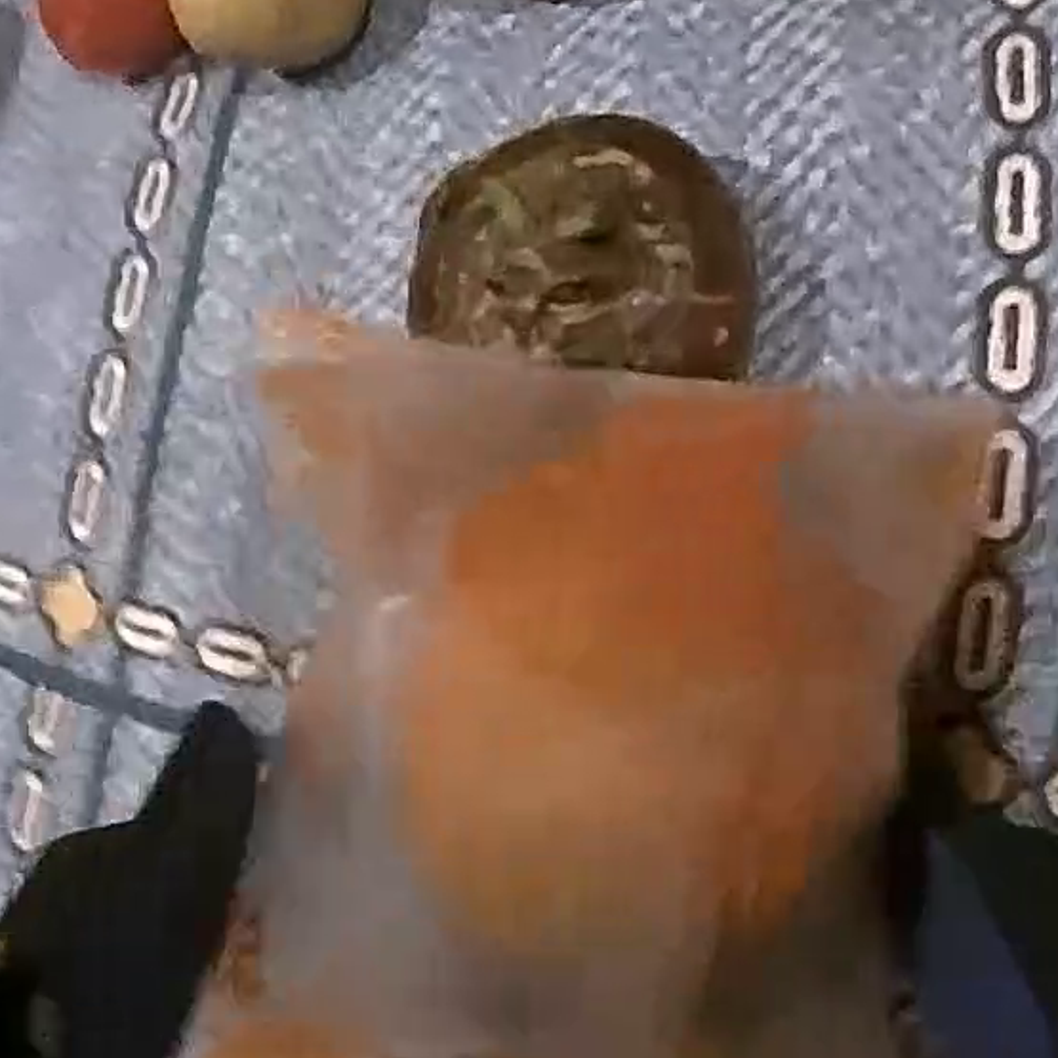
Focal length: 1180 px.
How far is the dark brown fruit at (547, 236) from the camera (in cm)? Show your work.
Actual span ≈ 3.7 cm
Opposite edges: (419, 223), (753, 257)
Span in pixels = √((753 - 419)² + (257 - 223)²) = 336 px
Distance = focal length · actual span / span in pixels = 1180 · 3.7 / 336 = 13.0 cm
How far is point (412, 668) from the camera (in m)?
0.099
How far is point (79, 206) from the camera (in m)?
0.182
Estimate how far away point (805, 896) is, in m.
0.096
